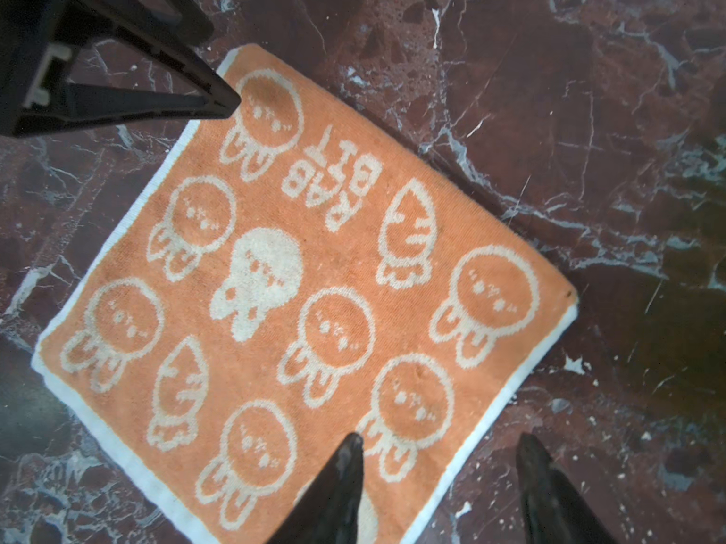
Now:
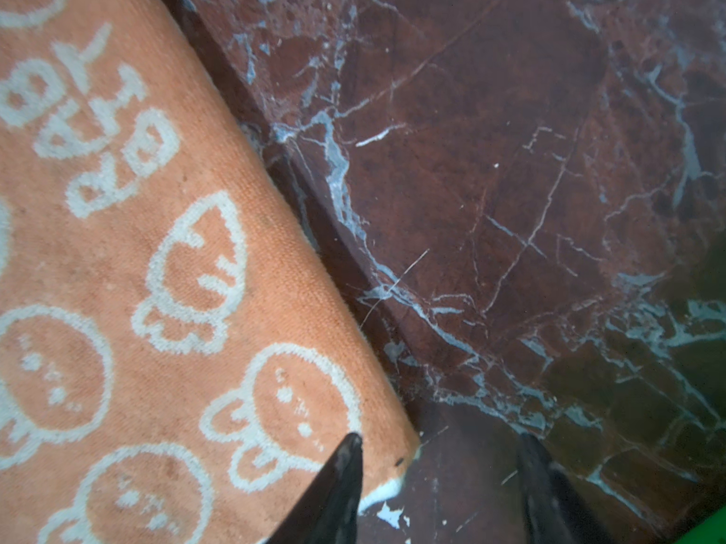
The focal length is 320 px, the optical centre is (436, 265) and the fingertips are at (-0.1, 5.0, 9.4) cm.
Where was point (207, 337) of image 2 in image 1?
[420, 273]
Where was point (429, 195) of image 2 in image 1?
[519, 145]
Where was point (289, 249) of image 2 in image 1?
[457, 194]
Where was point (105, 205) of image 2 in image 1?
[347, 219]
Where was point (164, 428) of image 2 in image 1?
[409, 342]
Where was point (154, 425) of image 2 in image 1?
[404, 341]
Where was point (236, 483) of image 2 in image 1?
[464, 365]
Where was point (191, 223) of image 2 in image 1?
[395, 208]
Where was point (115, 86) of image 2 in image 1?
[339, 154]
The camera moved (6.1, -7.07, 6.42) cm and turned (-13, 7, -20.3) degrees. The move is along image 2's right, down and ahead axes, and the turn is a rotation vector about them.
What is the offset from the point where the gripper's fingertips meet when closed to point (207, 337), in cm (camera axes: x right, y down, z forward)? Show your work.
In image 1: (420, 273)
Lens distortion: small
Corrected for the turn = (420, 273) rotated by (13, -7, 20.3) degrees = (391, 187)
Shift in x = 391 - 207 = 184 px
Pixels from centre = 391 - 436 = -45 px
Depth = (focal length * move right - pixels from centre * move ahead) / shift = (320 * 6.1 - (-45) * 6.42) / 184 = (1952 - (-288.9)) / 184 = 2240.9 / 184 = 12.2 cm
Right of the camera = (x - centre x) * depth / focal length = (207 - 436) * 12.2 / 320 = -8.7 cm
Down from the camera = (y - centre y) * depth / focal length = (337 - 265) * 12.2 / 320 = 2.7 cm
From the fingertips = (right, down, depth) - fingertips = (-8.7, 2.7, 12.2) - (-0.1, 5.0, 9.4) = (-8.6, -2.3, 2.8) cm
If I closed now, would that point be between the fingertips? no
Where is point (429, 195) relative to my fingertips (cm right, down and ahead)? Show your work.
In image 1: (519, 145)
Lens distortion: small
Corrected for the turn = (519, 145) rotated by (13, -7, 20.3) degrees = (538, 94)
Shift in x = 538 - 429 = 109 px
Pixels from centre = 538 - 436 = 102 px
Depth = (focal length * move right - pixels from centre * move ahead) / shift = (320 * 6.1 - 102 * 6.42) / 109 = (1952 - 654.84) / 109 = 1297.16 / 109 = 11.9 cm
Right of the camera ~ -0.2 cm
Down from the camera ~ -2.4 cm
From the fingertips = (right, down, depth) - fingertips = (-0.2, -2.4, 11.9) - (-0.1, 5.0, 9.4) = (-0.1, -7.4, 2.5) cm
If I closed now, would that point be between the fingertips? no
